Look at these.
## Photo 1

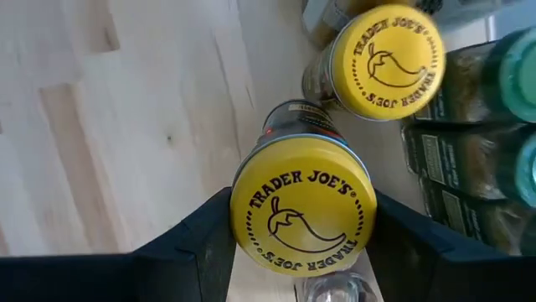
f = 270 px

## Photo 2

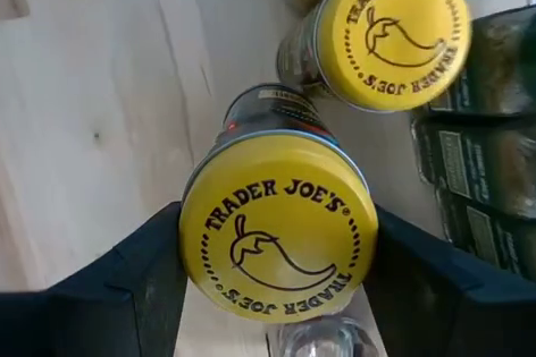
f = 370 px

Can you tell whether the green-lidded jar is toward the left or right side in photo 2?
right
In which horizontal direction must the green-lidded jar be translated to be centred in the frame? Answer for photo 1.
left
